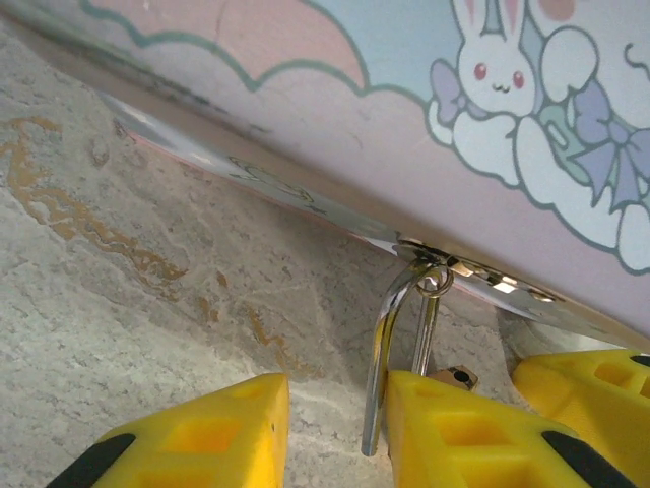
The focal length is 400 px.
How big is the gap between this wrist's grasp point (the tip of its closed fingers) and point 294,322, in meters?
0.036

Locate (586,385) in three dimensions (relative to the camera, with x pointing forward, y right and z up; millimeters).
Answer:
(127, 83, -45)

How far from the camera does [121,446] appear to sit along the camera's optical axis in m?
0.061

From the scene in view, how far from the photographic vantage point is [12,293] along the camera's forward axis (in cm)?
10.1

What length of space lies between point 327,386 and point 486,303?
67mm

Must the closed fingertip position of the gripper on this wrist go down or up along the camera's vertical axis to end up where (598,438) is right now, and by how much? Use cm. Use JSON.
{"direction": "down", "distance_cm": 2.3}

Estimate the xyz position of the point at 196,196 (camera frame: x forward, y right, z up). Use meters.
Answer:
(0.114, -0.038, 0.014)

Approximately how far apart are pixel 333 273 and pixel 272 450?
6.3cm

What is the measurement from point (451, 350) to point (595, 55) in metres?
0.107

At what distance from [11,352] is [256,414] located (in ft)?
0.249

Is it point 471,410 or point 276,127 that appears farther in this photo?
point 471,410

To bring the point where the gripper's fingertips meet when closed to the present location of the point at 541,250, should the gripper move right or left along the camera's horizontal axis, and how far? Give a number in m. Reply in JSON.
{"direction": "right", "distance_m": 0.031}

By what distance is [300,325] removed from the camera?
0.126 metres

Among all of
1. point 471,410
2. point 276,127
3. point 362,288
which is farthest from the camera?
point 362,288

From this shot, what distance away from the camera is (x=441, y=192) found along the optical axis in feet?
0.177

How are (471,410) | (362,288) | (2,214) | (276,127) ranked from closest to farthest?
(276,127) < (471,410) < (2,214) < (362,288)

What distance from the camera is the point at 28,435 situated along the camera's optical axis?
104 mm

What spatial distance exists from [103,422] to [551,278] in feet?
0.384

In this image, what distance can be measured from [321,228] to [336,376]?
49mm

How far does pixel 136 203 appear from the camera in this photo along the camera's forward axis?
109 mm

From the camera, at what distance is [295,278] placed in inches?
4.89

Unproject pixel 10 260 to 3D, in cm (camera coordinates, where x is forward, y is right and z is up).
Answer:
(10.0, -8.1, -0.4)

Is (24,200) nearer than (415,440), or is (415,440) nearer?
(415,440)

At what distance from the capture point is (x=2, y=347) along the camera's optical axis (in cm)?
10.1

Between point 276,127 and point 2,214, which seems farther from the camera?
point 2,214

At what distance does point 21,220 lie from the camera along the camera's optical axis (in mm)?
101

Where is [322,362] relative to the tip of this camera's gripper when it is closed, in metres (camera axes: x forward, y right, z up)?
(0.036, -0.004, -0.003)
